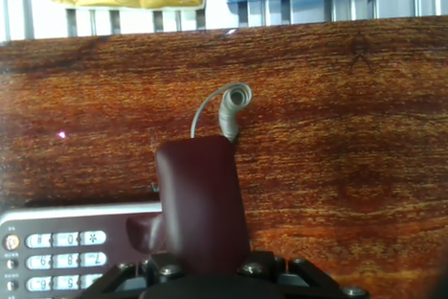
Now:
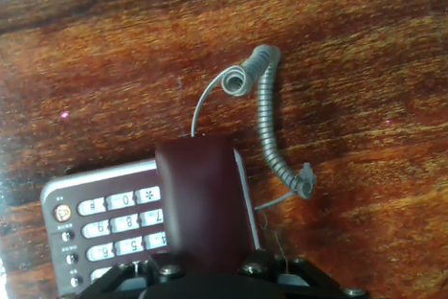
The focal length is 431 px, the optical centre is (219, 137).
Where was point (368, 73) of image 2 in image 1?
[309, 157]
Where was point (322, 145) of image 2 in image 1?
[260, 214]
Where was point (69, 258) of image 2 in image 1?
[10, 284]
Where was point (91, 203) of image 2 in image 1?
[39, 237]
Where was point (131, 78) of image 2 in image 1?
[99, 128]
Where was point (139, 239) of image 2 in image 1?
[76, 277]
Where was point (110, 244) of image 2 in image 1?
[49, 278]
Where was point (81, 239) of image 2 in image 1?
[24, 269]
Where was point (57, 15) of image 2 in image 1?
[43, 65]
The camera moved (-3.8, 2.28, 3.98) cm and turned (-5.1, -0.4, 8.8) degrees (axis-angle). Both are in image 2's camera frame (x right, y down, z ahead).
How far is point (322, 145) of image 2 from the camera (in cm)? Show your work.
In image 1: (260, 214)
Lens distortion: small
With the camera's turn undone = (260, 214) rotated by (5.1, 0.4, -8.8) degrees = (271, 168)
Parallax in x = 271 - 322 = -51 px
Pixels from centre = 271 - 219 = 52 px
Depth = (focal length × move right - pixels from centre × move ahead) / parallax = (431 × (-3.8) - 52 × 3.98) / (-51) = (-1637.8 - 206.96) / (-51) = -1844.76 / (-51) = 36.2 cm
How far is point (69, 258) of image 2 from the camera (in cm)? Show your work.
In image 1: (10, 284)
Lens distortion: small
With the camera's turn undone = (10, 284) rotated by (5.1, 0.4, -8.8) degrees = (41, 271)
Parallax in x = 41 - 69 = -28 px
Pixels from centre = 41 - 219 = -178 px
Depth = (focal length × move right - pixels from centre × move ahead) / parallax = (431 × (-3.8) - (-178) × 3.98) / (-28) = (-1637.8 - (-708.44)) / (-28) = -929.36 / (-28) = 33.2 cm
